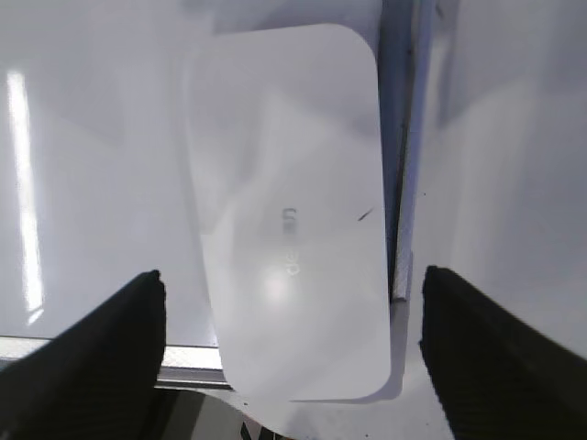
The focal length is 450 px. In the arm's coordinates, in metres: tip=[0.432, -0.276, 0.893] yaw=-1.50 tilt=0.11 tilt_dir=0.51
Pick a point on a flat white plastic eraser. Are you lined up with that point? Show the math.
Flat white plastic eraser: pixel (289, 211)
Spot straight below the gripper: (294, 242)
Error right in the image: about -0.002 m
Error up in the image: about 0.011 m
Image right, in the arm's axes = (cos(yaw), sin(yaw)) = (cos(-1.50), sin(-1.50)) = (0.071, -0.997)
Image up, in the arm's axes = (-sin(yaw), cos(yaw)) = (0.997, 0.071)
Move = error right * image right + error up * image up = -0.002 * (0.071, -0.997) + 0.011 * (0.997, 0.071) = (0.011, 0.003) m
New position = tip + move = (0.432, -0.276) + (0.011, 0.003) = (0.443, -0.273) m
Distance to move = sqrt(0.011^2 + 0.003^2) = 0.011 m
Lined up (within 0.02 m)? 0.011 < 0.02, so yes
